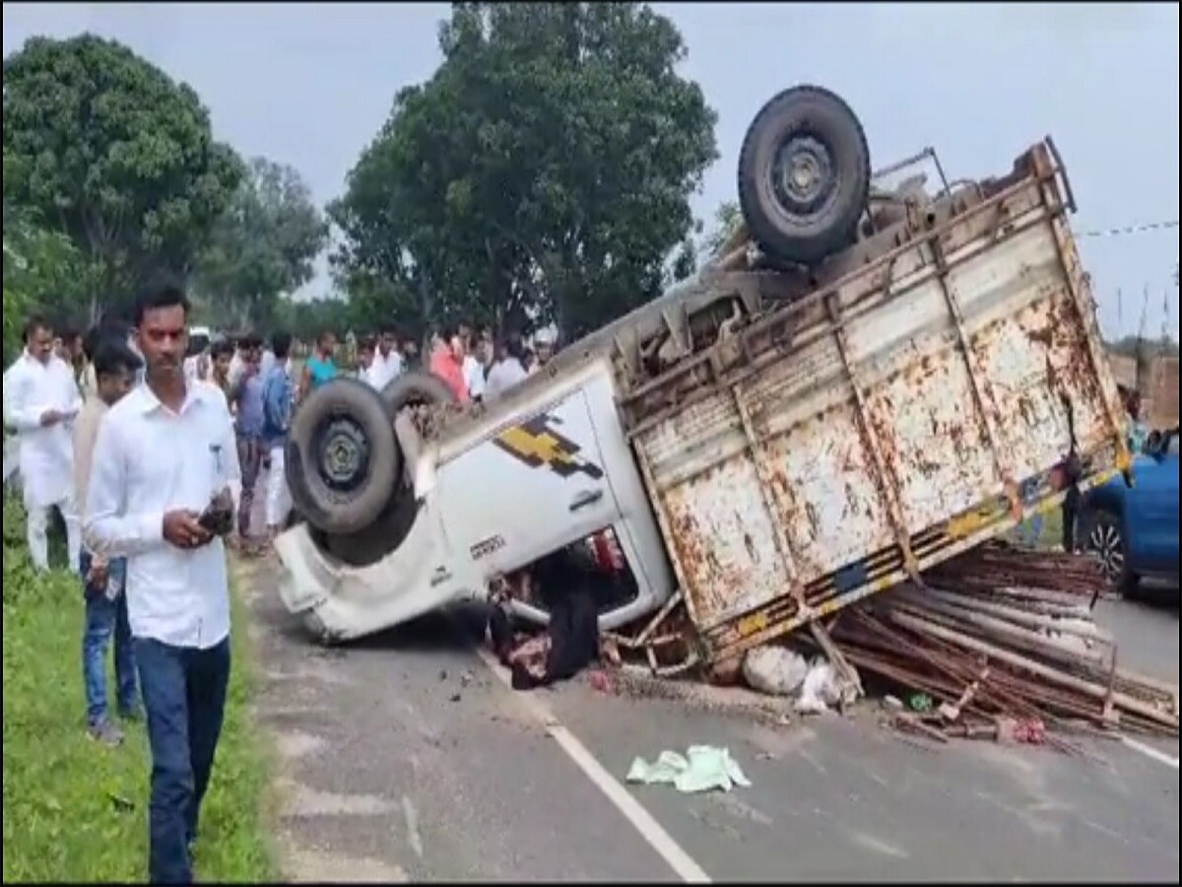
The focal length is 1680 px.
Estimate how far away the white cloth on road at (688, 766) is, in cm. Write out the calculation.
Endpoints: (625, 777), (744, 772)
True size: about 33.0 cm
Size in pixels = sqrt((744 - 625)^2 + (777 - 772)^2) = 119 px
Depth = focal length * true size / size in pixels = 1680 * 33.0 / 119 = 465.9 cm
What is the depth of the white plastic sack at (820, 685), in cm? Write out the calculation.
Endpoints: (819, 657), (819, 713)
True size: about 22.6 cm
Size in pixels = 713 - 657 = 56 px
Depth = focal length * true size / size in pixels = 1680 * 22.6 / 56 = 678.0 cm
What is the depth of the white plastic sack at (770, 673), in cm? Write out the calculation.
Endpoints: (741, 670), (808, 670)
True size: about 27.9 cm
Size in pixels = 808 - 741 = 67 px
Depth = focal length * true size / size in pixels = 1680 * 27.9 / 67 = 699.6 cm
